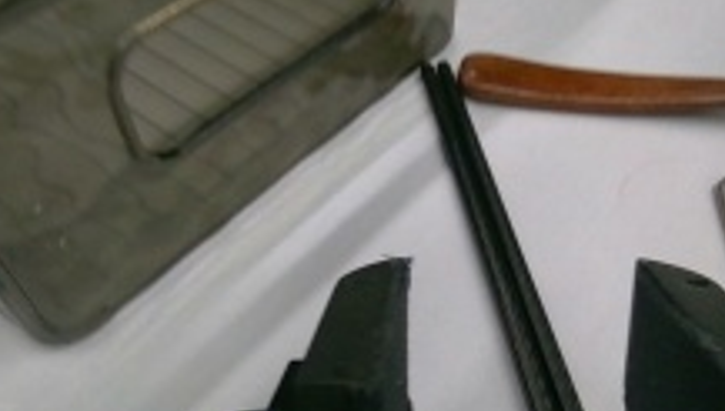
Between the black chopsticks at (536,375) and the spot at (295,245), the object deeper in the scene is the spot at (295,245).
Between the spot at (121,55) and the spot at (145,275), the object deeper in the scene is the spot at (145,275).
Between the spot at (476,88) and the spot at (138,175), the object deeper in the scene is the spot at (476,88).
